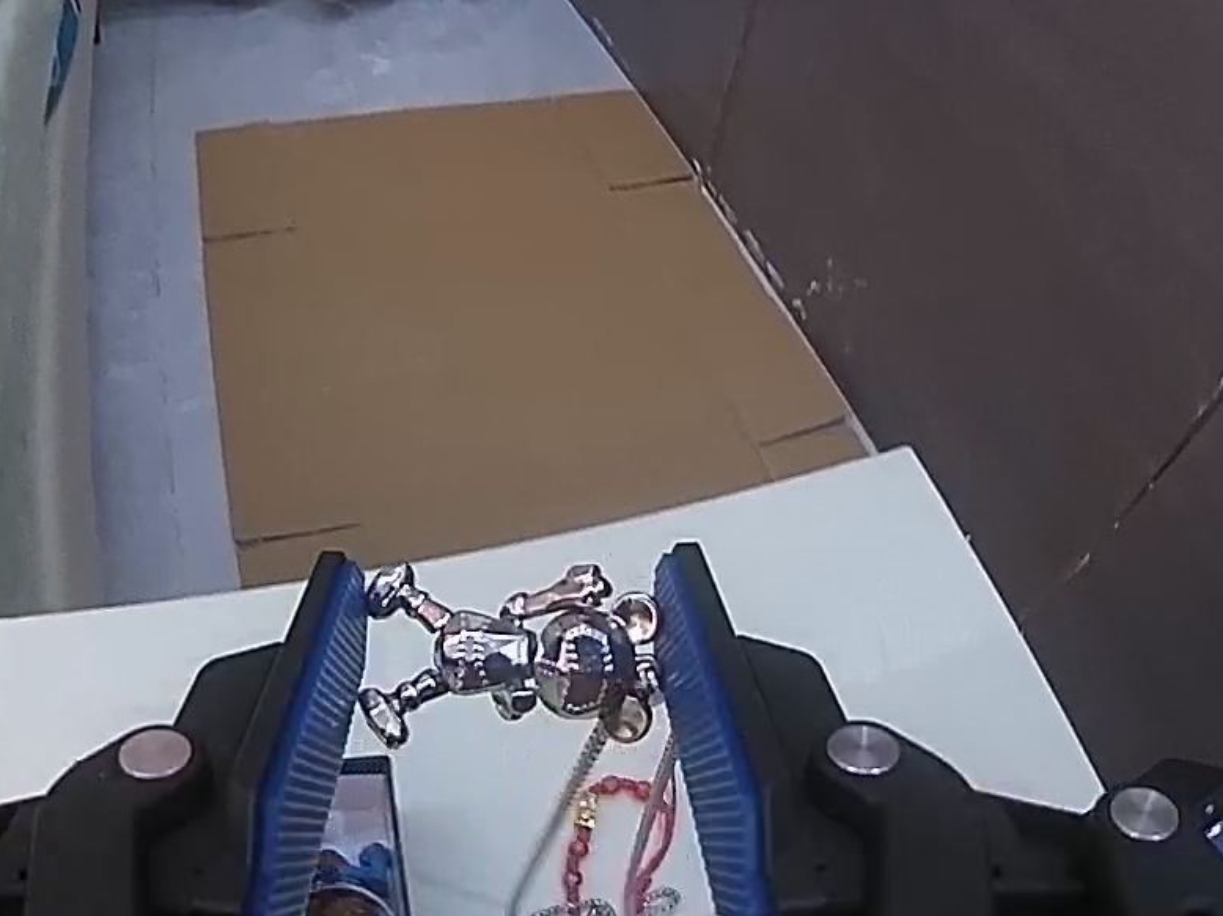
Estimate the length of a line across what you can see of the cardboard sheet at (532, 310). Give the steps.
True size ~ 67.2 cm
Opposite edges: (215, 361), (757, 275)
Size in the image = sqrt((757 - 215)**2 + (361 - 275)**2) = 549 px
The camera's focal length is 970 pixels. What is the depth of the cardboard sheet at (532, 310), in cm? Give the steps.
Distance = focal length * true size / size in the image = 970 * 67.2 / 549 = 118.7 cm
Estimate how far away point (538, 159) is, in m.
1.35
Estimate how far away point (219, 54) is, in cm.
148.2
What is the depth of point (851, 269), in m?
1.03
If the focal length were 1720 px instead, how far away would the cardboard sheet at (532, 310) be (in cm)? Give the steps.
Distance = focal length * true size / size in the image = 1720 * 67.2 / 549 = 210.5 cm
